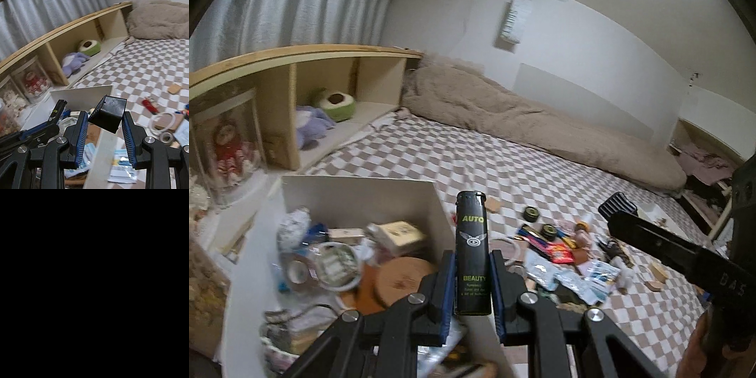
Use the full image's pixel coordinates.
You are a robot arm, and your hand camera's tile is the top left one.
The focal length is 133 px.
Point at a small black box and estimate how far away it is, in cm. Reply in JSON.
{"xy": [109, 115], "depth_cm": 10.6}
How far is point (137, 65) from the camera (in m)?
0.69
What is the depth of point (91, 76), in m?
0.72
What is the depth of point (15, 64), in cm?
54.0
